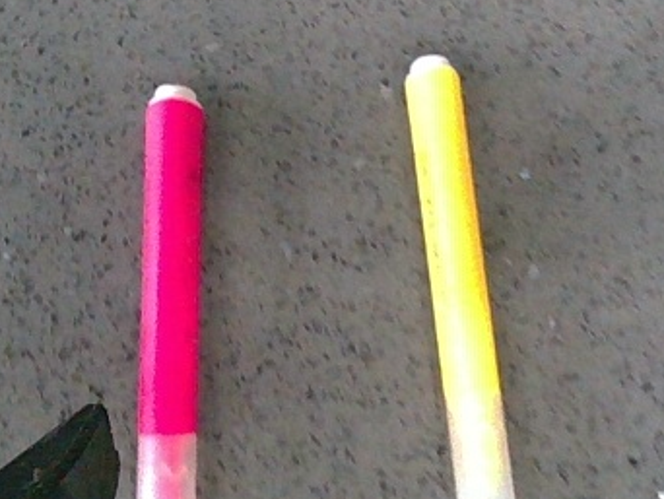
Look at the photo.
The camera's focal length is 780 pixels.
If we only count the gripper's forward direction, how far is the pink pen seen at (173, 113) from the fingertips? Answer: The pink pen seen at (173, 113) is 5.0 inches ahead.
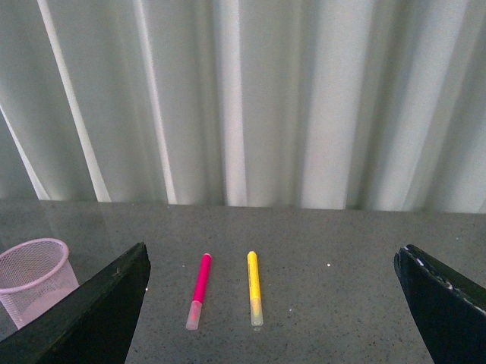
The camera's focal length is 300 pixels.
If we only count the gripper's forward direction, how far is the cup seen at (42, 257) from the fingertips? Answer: The cup seen at (42, 257) is 8.7 inches ahead.
